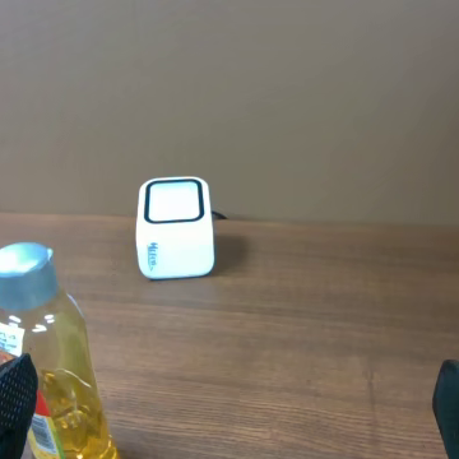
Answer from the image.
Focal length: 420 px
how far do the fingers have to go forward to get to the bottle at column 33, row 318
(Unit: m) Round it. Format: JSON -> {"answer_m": 0.10}
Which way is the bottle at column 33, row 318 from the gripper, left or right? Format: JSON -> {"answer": "left"}
